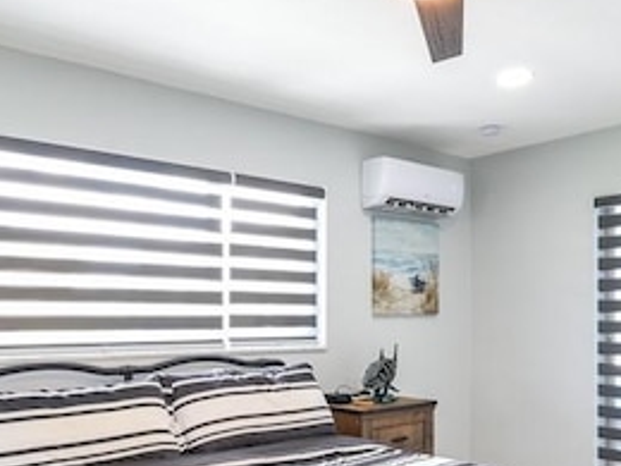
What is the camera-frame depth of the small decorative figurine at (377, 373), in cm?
395.9
